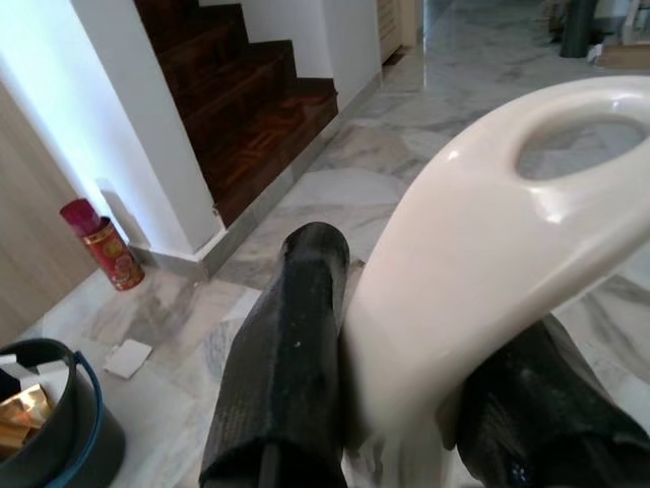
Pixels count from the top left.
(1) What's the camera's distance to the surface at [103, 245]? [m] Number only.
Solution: 1.24
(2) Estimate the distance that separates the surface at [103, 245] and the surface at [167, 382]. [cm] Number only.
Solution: 48
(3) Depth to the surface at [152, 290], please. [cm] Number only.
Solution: 133
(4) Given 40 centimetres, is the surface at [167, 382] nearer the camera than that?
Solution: Nope
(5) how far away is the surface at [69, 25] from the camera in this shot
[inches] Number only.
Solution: 34
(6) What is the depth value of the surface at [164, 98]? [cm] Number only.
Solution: 106
